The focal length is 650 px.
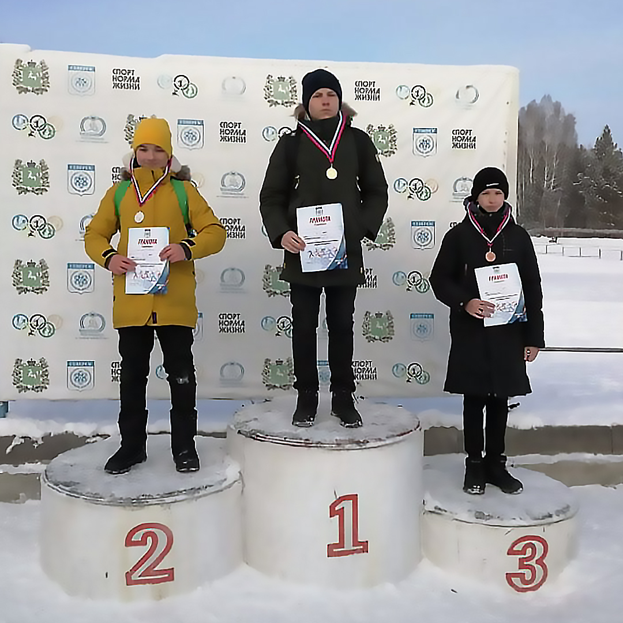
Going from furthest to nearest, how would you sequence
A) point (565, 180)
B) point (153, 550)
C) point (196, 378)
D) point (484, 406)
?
point (565, 180), point (196, 378), point (484, 406), point (153, 550)

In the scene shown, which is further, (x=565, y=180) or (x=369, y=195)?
(x=565, y=180)

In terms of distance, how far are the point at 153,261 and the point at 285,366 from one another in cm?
158

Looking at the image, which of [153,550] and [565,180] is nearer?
[153,550]

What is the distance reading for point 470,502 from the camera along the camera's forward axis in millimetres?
2883

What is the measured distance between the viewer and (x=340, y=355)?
2.83 m

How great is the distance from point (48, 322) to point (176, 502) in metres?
1.80

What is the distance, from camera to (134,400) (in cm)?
279

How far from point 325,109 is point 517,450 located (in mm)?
2350

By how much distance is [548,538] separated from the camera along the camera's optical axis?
2.72 meters

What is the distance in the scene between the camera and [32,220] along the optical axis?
377cm

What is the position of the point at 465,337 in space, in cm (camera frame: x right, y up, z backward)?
(69, -12, -291)

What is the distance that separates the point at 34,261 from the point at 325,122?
2041 millimetres

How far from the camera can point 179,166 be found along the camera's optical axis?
276 centimetres

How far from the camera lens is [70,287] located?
383cm

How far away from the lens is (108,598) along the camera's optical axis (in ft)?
8.28

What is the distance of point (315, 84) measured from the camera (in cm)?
270

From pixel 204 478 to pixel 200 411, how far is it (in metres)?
1.47

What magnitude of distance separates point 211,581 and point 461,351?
4.75 ft

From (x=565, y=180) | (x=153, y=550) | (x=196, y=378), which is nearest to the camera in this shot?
(x=153, y=550)

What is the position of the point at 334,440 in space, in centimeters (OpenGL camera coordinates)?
(9, -52, -262)

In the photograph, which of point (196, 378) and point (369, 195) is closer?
point (369, 195)

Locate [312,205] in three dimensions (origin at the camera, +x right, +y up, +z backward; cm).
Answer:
(1, 44, -270)
